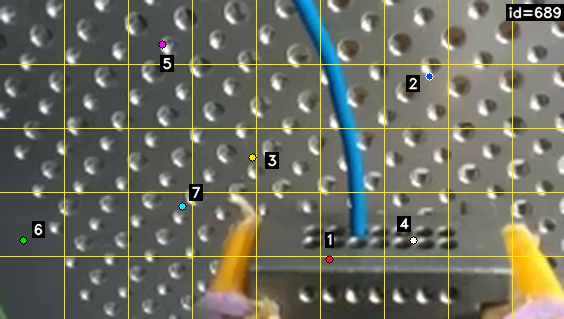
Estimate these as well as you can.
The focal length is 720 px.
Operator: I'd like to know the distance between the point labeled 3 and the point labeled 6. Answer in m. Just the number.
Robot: 0.12
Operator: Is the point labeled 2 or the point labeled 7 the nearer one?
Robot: point labeled 2
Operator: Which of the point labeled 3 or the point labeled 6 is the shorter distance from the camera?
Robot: point labeled 3
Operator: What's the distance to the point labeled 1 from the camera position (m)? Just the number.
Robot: 0.12
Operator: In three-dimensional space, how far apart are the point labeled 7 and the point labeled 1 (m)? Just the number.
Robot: 0.22
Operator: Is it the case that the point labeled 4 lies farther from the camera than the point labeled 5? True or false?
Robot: false
